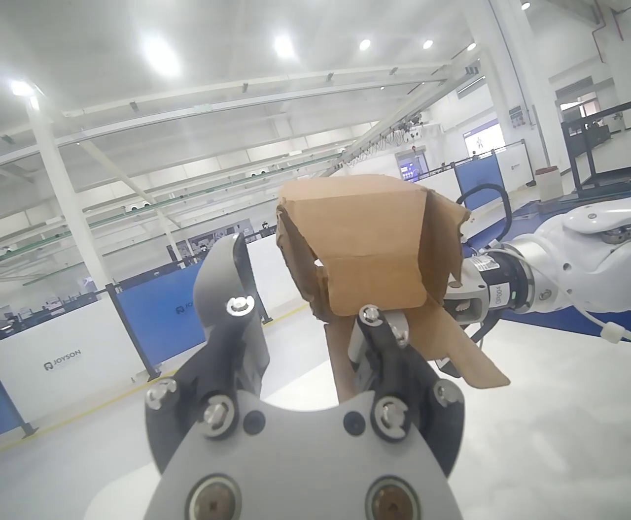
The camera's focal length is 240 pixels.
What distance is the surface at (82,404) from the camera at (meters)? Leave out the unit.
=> 2.466
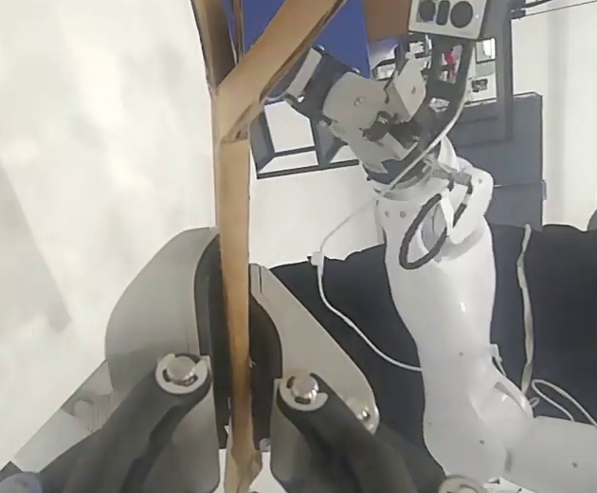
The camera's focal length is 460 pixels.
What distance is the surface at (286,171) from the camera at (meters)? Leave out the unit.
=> 2.101
